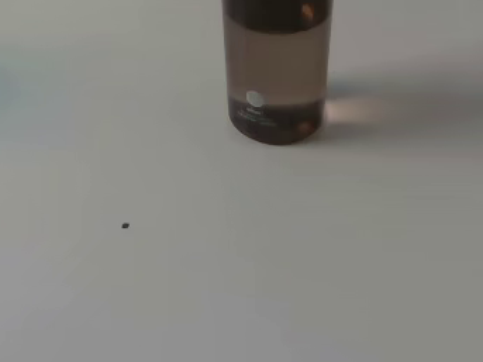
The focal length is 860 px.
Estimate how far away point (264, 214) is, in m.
0.48
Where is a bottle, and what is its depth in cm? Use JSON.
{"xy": [279, 35], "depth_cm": 46.8}
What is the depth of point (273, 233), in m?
0.47
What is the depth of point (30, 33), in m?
0.62
